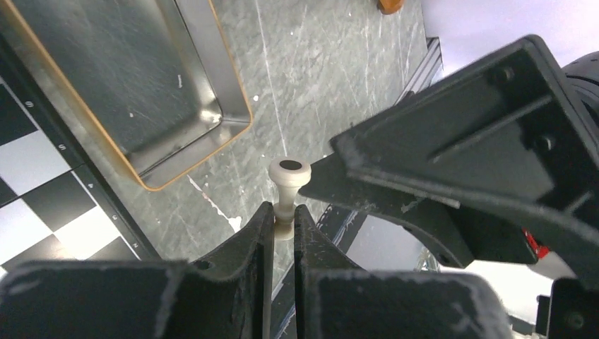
Q: Does pixel (24,65) appear closer to the camera than pixel (263,123) in this picture?
A: Yep.
Q: Which is nearest the camera out of pixel (167,211) and pixel (21,56)?
A: Pixel (21,56).
Q: Depth estimate for pixel (534,167), please.
A: Approx. 4.7 in.
Q: Tell me the distance from the viewpoint to pixel (244,36).
A: Approx. 12.6 in.
Q: From where this photo was taken, how far away is pixel (196,73)?
A: Approx. 11.2 in.
